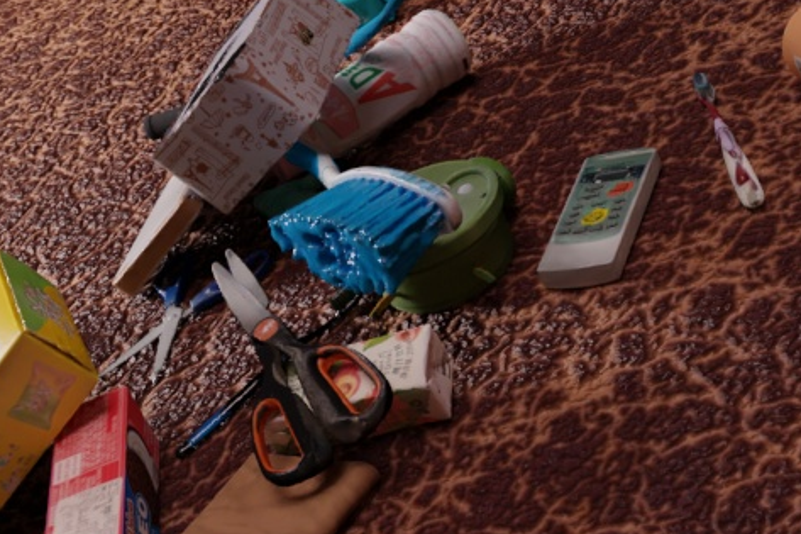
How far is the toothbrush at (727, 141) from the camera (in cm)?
107.8
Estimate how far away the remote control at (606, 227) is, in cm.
106.2
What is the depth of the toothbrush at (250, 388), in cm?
109.8
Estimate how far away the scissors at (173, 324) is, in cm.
123.1
